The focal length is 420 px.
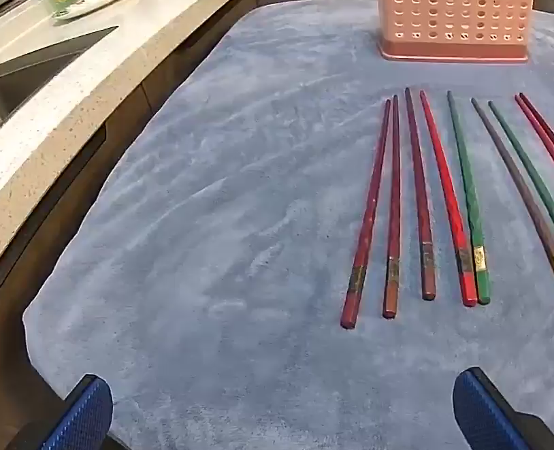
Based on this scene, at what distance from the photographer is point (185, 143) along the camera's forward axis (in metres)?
0.38

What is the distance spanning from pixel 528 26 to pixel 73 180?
53.3cm

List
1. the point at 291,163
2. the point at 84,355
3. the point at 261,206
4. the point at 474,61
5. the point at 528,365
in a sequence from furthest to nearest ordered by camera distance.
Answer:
the point at 474,61, the point at 291,163, the point at 261,206, the point at 84,355, the point at 528,365

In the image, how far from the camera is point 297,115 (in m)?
0.39

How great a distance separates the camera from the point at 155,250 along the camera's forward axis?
11.57 inches

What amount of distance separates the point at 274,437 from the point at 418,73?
0.39 meters

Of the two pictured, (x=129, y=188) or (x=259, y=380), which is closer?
(x=259, y=380)

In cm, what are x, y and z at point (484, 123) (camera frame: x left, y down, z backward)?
(-18.7, -9.4, -33.9)

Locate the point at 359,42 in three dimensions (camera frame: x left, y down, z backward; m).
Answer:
(-0.105, -0.234, -0.494)

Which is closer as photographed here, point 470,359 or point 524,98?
point 470,359

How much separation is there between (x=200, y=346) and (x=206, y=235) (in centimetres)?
8.8

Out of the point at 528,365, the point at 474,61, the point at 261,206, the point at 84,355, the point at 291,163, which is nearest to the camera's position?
the point at 528,365

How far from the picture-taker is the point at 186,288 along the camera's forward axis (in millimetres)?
267

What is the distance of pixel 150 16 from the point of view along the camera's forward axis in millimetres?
573

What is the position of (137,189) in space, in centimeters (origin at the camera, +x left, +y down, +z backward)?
(11.9, -3.1, -34.4)

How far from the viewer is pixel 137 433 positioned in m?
0.21

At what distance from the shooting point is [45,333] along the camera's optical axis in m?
0.26

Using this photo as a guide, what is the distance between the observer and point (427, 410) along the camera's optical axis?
0.19 metres

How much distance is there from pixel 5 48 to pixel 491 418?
1.10 m

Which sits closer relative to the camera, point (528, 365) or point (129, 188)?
point (528, 365)

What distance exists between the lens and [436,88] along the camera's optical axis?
390 mm

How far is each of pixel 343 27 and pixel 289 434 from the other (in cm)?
52.6

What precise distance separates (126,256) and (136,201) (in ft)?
0.20
